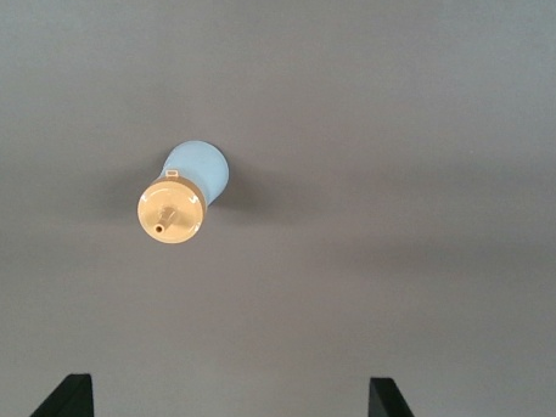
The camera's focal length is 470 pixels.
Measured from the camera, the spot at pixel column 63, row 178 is 20.8 in away.
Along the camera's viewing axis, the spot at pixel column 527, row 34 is 19.5 in out.
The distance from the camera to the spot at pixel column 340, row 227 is 21.8 in.
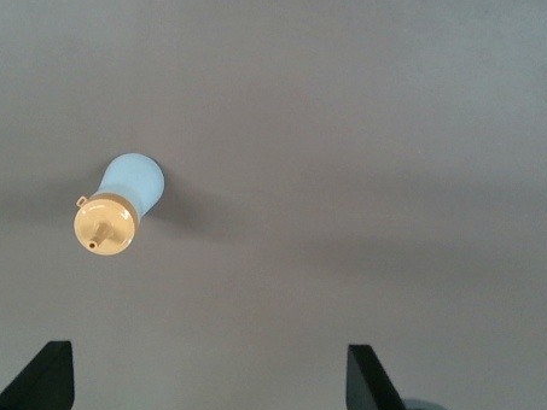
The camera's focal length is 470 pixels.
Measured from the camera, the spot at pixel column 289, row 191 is 22.5 in away.
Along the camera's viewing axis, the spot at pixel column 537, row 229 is 24.2 in out.
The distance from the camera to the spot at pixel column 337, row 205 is 23.0 in.
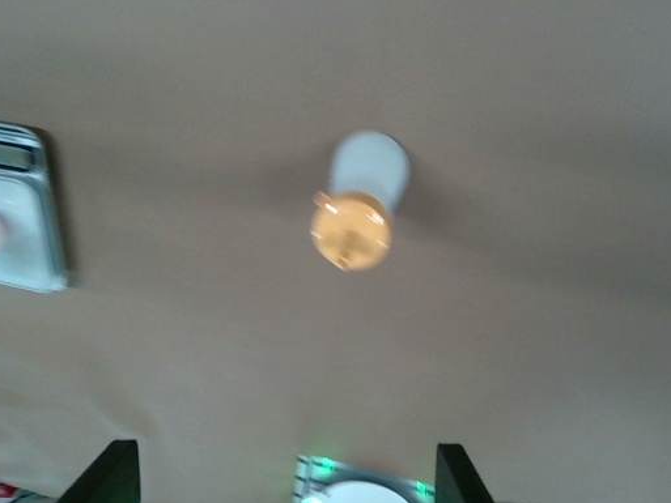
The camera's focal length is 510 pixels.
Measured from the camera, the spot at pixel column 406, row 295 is 21.8 in away.
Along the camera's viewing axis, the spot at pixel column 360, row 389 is 24.7 in out.
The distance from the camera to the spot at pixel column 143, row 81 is 19.7 in.
